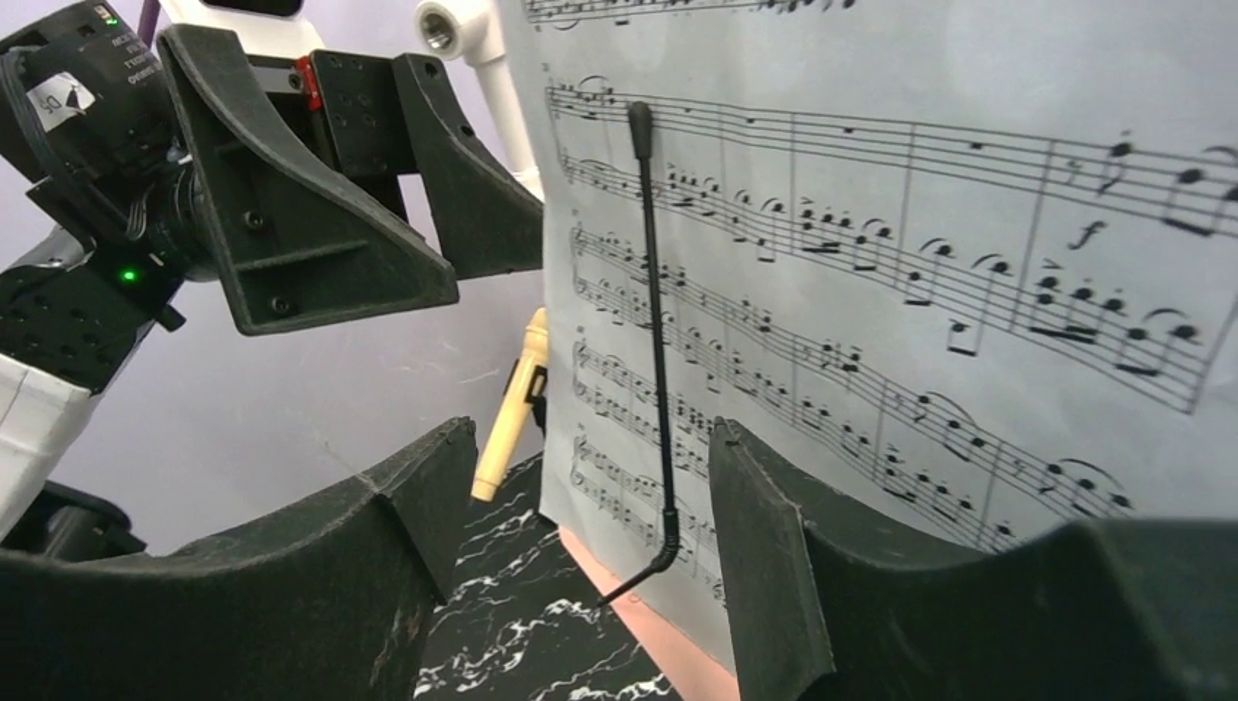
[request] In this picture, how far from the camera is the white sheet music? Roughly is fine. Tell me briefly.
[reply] About 4 in.
